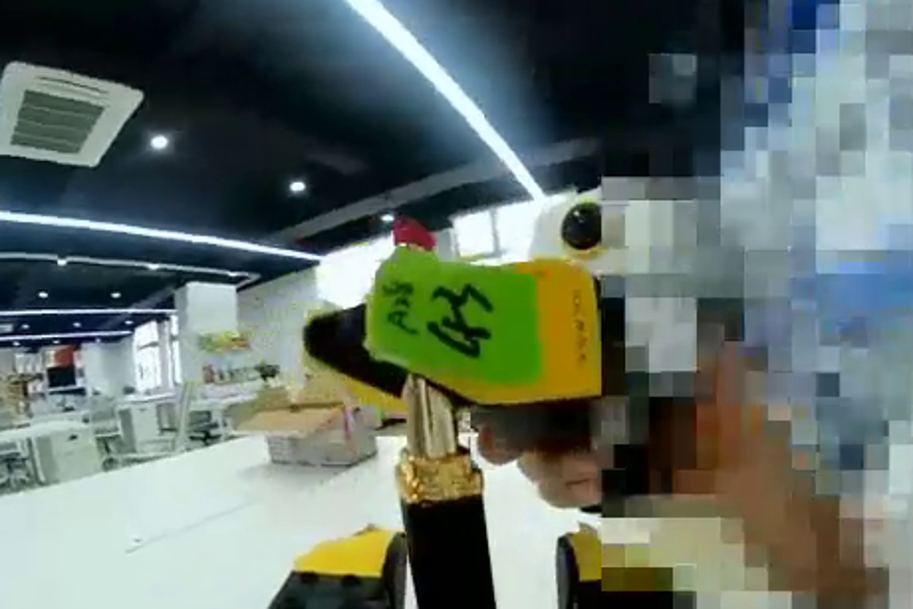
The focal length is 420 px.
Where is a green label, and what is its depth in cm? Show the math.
Pixel: (463, 320)
Endpoints: (445, 375), (469, 265)
Span in pixels = sqrt((469 - 445)**2 + (375 - 265)**2) = 113 px
Actual span ~ 2.1 cm
Depth = focal length * actual span / span in pixels = 420 * 2.1 / 113 = 7.8 cm
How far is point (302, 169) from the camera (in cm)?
356.9
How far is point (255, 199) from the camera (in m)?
3.855
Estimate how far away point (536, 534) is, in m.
0.423
